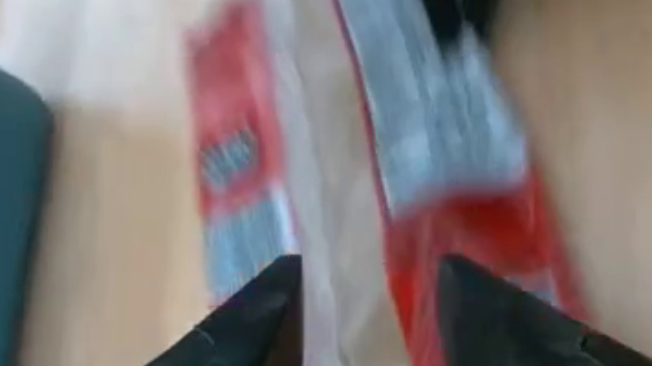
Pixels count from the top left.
What's the camera depth reading for the point at (281, 337)?
Answer:
79 mm.
Taking depth into account, what's the distance between the point at (54, 4) and the point at (281, 337)?
Answer:
331 mm.
How far off is the point at (488, 321) from the point at (381, 332)?
Answer:
82 mm.
Of the point at (125, 333) and the point at (381, 332), which has the smaller depth?
Answer:
The point at (381, 332).
